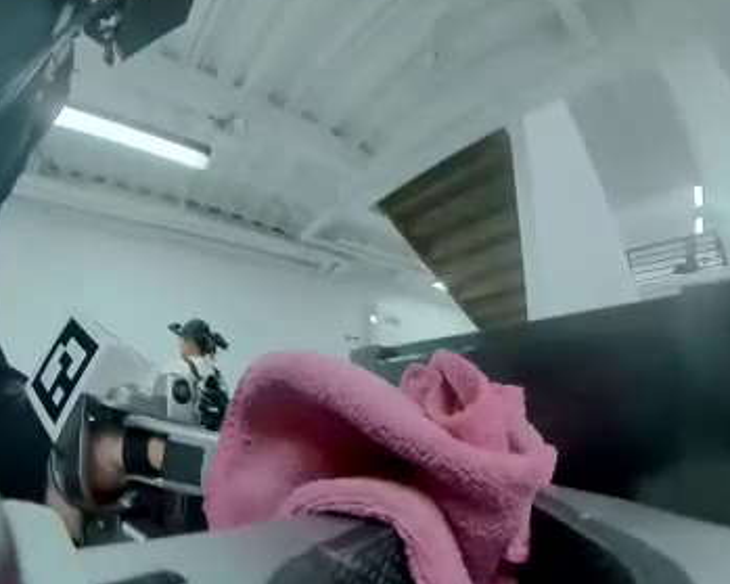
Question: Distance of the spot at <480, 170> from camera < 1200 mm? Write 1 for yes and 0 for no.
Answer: 0

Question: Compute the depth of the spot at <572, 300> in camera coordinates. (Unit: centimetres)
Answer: Around 153.3 cm.

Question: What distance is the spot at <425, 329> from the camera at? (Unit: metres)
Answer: Estimated at 4.772 m.

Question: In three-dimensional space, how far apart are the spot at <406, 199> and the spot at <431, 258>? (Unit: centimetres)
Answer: 66.4 cm

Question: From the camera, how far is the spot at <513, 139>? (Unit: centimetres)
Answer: It's 165.3 cm away.

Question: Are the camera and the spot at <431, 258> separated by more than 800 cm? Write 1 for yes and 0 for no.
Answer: 0

